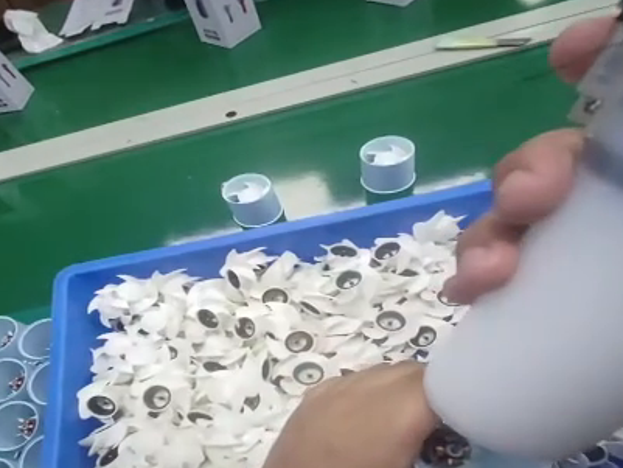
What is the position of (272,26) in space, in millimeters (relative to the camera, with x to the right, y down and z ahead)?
(-72, -447, 918)

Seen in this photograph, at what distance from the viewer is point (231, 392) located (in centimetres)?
32.6

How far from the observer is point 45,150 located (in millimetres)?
715

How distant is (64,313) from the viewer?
0.397m

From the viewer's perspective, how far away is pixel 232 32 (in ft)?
2.660

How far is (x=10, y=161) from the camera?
2.363ft

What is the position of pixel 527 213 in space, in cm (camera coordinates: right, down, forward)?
(4.6, -0.5, 11.3)

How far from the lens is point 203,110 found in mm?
702

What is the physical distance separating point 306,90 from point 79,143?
0.326 m

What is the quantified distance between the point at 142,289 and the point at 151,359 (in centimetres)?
8.6

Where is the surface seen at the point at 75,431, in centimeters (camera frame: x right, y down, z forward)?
(-18.2, 19.9, 33.1)

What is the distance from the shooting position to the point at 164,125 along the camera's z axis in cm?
70.4

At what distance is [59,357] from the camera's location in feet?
1.200

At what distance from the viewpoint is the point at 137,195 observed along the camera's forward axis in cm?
76.4
